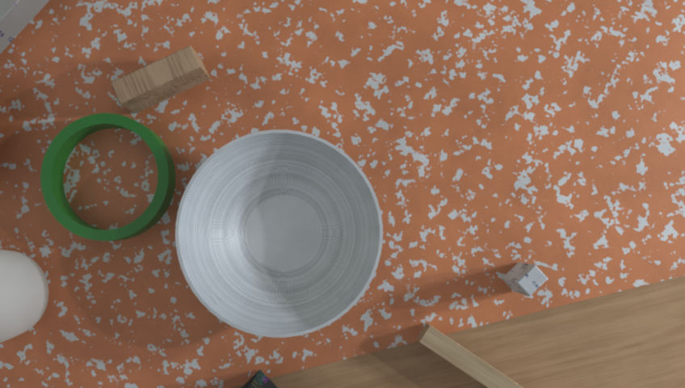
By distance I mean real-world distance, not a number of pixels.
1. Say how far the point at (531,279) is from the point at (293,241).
17.2 cm
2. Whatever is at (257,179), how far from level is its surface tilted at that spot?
40 degrees
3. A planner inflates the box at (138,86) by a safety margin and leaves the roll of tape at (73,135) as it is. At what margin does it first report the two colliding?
0.6 cm
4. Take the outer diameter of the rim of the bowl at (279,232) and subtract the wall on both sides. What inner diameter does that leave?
13.7 cm
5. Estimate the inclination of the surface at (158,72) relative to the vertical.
90 degrees
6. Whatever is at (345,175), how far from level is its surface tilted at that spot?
51 degrees
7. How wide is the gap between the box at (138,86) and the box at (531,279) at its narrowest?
26.1 cm
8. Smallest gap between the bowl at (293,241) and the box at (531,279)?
9.3 cm
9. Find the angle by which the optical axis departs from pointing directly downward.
3 degrees
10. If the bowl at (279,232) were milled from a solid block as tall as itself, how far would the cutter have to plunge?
4.4 cm
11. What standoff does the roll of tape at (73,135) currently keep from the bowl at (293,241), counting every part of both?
2.4 cm
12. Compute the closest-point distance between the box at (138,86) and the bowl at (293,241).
5.7 cm
